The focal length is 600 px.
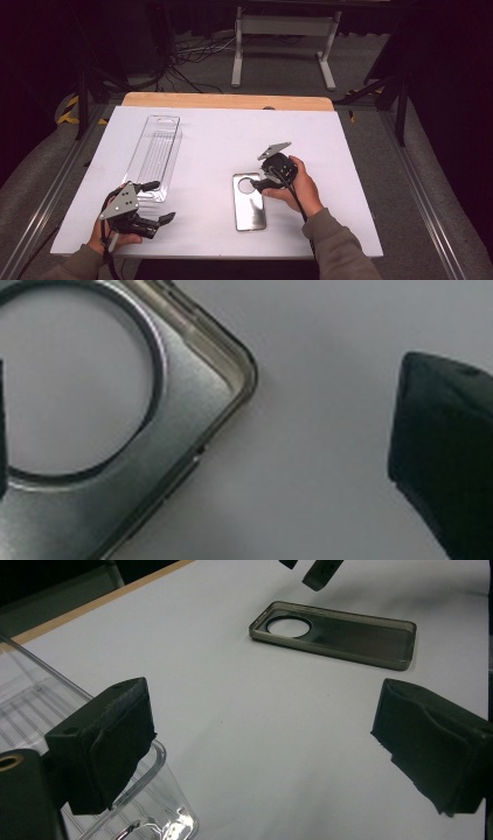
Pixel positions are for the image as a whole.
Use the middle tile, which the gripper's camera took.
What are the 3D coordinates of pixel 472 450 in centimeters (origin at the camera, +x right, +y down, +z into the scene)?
(2.9, 0.4, 8.7)

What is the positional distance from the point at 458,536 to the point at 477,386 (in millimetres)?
21

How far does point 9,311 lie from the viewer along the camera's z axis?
15.0cm

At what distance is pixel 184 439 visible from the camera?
6.02 inches

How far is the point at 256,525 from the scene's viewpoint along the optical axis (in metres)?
0.15

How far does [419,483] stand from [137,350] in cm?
8.3

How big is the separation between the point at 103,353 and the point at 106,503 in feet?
0.13

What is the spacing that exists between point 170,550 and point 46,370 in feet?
0.18

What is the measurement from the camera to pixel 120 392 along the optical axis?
0.15 metres

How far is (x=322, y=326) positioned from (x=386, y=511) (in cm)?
5.0

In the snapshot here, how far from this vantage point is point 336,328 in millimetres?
169

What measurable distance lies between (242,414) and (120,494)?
0.121 ft

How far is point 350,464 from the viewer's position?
16.1cm

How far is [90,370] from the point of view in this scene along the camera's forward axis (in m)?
0.15

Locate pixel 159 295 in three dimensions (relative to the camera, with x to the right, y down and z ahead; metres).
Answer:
(-0.024, -0.034, 0.160)

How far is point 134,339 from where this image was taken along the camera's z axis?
0.512 ft

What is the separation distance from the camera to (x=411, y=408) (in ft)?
0.33

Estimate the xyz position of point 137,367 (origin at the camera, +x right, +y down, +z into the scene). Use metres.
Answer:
(-0.029, -0.014, 0.154)
